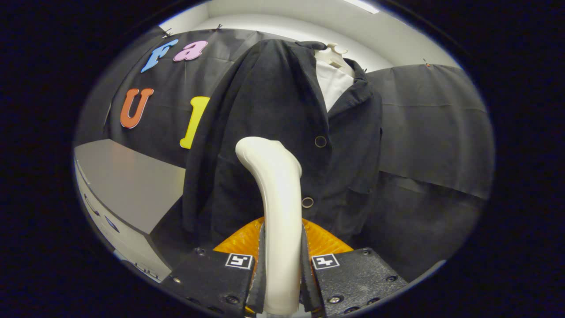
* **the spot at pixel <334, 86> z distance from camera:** 249 millimetres.
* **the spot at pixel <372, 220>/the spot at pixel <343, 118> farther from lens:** The spot at pixel <372, 220>.
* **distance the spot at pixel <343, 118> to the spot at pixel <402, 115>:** 465 millimetres.
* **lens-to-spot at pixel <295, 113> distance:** 207 millimetres.
